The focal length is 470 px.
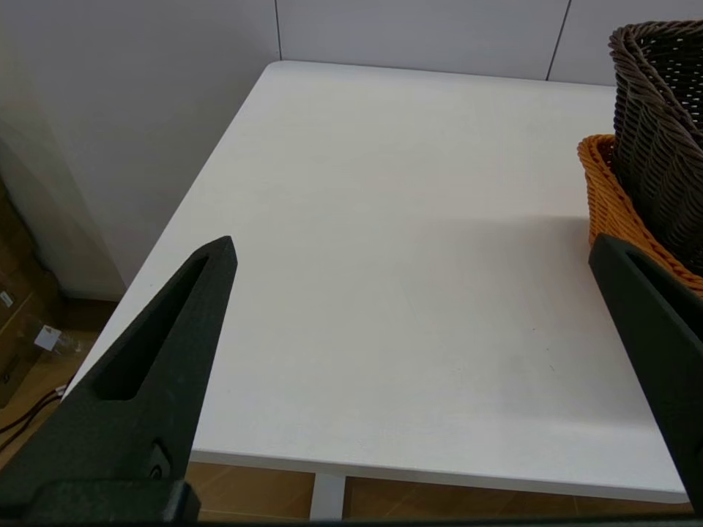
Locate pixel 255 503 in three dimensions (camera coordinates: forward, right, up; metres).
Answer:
(0.924, -0.184, -0.469)

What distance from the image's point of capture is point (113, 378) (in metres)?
0.081

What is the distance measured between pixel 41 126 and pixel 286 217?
2.166 ft

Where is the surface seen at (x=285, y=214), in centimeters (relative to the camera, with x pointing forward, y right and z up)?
(44.6, -6.0, 4.6)

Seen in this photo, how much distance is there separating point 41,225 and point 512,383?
1067 millimetres

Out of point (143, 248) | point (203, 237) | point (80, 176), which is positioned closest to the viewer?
point (203, 237)

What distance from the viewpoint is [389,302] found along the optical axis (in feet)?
1.211

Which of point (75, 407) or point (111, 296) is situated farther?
point (111, 296)

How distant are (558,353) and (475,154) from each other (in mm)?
274

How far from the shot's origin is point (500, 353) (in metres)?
0.336

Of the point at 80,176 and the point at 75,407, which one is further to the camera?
the point at 80,176

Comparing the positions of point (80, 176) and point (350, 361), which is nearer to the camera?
point (350, 361)

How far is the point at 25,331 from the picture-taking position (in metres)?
1.087

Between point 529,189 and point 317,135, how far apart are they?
0.805 ft

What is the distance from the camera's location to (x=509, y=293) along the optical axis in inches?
14.90

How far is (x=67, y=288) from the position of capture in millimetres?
1206

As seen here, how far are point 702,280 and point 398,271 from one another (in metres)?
0.214

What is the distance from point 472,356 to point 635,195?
0.166 metres

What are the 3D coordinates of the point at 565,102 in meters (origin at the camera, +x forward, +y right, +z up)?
(0.636, 0.298, 0.224)

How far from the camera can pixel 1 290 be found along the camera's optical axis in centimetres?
101.2

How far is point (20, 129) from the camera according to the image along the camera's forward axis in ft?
2.852

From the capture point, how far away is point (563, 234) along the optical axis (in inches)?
17.06

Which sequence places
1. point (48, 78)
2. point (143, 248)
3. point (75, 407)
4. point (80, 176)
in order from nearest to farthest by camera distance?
point (75, 407) → point (48, 78) → point (80, 176) → point (143, 248)
